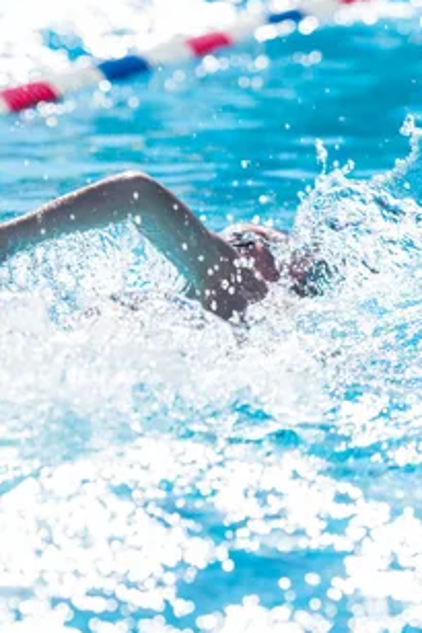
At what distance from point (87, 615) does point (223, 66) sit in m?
6.69

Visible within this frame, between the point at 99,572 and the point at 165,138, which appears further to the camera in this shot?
the point at 165,138

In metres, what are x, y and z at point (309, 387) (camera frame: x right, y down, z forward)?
(0.18, 0.13, 6.73)

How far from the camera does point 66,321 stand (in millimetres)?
6936

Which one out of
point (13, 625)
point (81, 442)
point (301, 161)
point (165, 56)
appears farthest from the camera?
point (165, 56)

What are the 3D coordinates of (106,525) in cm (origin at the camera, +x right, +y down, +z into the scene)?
(-16, 32, 584)

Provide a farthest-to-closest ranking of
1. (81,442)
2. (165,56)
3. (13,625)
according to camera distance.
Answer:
(165,56), (81,442), (13,625)

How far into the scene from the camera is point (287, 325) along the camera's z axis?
23.2 feet

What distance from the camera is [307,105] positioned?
11.1 metres

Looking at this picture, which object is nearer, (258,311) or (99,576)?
(99,576)

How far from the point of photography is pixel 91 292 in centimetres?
755

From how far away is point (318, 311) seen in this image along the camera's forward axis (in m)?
7.23

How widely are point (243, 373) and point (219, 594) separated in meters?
1.37

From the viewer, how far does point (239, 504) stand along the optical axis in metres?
5.95

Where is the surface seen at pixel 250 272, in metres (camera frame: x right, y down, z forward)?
(0.07, -0.08, 7.03)

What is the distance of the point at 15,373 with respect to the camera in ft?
22.0

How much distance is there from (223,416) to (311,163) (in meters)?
3.40

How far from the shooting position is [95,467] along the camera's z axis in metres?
6.19

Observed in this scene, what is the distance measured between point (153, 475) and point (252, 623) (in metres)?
0.91

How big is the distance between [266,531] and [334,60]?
646 cm

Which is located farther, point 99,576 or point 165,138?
point 165,138

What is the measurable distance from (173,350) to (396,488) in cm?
82

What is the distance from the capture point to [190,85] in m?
11.4
